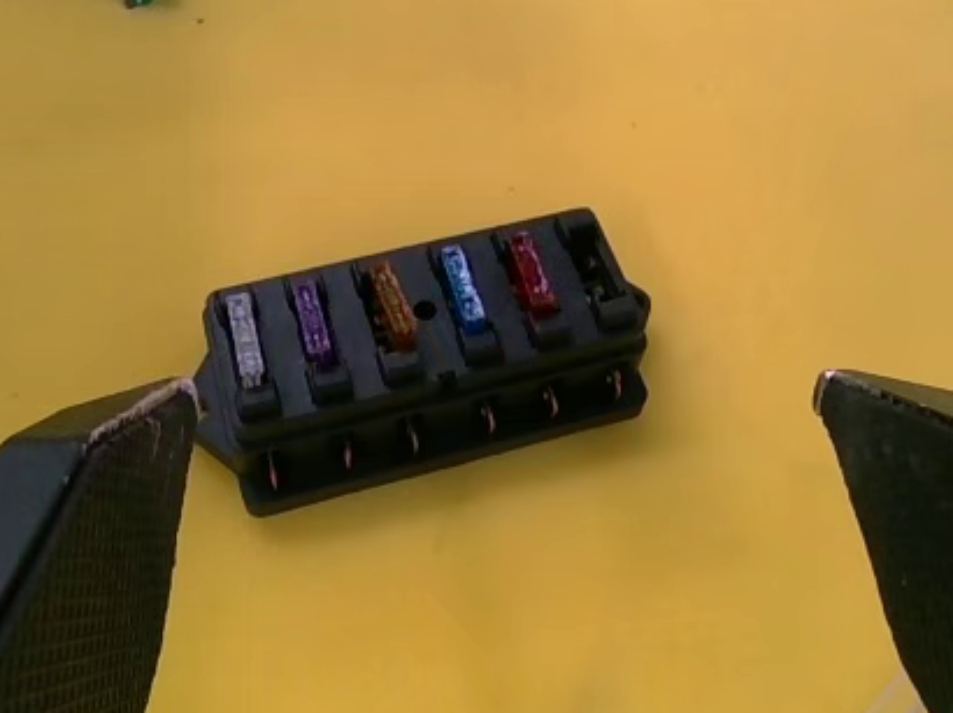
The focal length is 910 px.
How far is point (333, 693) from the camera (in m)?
0.181
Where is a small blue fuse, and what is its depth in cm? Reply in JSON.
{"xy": [456, 265], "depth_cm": 19.6}
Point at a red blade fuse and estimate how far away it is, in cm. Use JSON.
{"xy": [533, 289], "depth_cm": 19.2}
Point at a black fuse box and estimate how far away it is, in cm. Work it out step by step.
Location: (414, 386)
Opposite edges: (392, 252), (449, 465)
Apparent size = √((449 − 392)² + (465 − 252)²) = 220 px
Actual size ≈ 4.8 cm
Distance = focal length × actual size ÷ apparent size = 910 × 4.8 ÷ 220 = 19.9 cm
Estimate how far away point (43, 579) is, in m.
0.064
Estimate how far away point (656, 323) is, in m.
0.231
